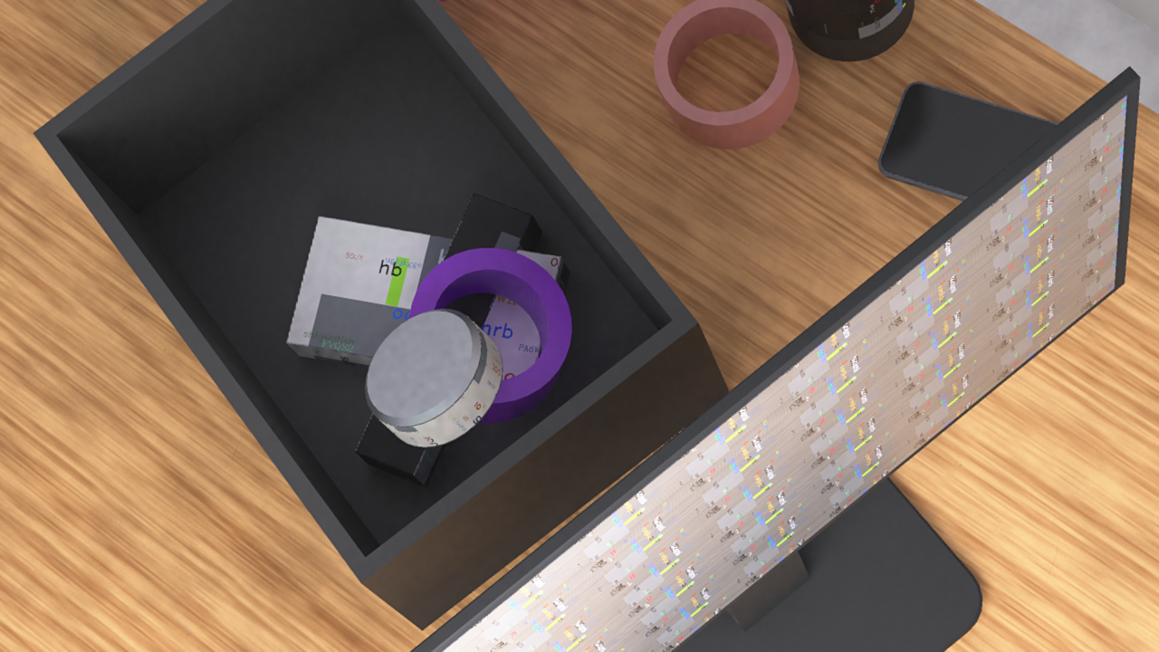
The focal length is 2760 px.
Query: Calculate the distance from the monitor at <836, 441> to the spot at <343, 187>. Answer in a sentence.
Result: The distance separating the monitor at <836, 441> and the spot at <343, 187> is roughly 54 centimeters.
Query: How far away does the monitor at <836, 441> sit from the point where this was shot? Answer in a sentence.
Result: Measured from the camera, the monitor at <836, 441> is 151 centimeters away.
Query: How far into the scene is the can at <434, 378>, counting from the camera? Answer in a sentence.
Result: The distance from the camera to the can at <434, 378> is 171 centimeters.
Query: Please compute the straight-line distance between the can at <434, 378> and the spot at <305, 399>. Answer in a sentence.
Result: Going straight from the can at <434, 378> to the spot at <305, 399> covers 21 centimeters.
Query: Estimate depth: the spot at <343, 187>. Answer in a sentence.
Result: As far as I can tell, the spot at <343, 187> is 193 centimeters from the camera.
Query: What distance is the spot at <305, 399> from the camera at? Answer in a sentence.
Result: The camera is separated from the spot at <305, 399> by 189 centimeters.
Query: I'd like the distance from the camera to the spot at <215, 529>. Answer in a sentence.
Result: The scene depth at the spot at <215, 529> is 188 centimeters.
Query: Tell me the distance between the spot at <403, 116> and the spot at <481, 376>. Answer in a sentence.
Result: From the spot at <403, 116> to the spot at <481, 376> it is 30 centimeters.
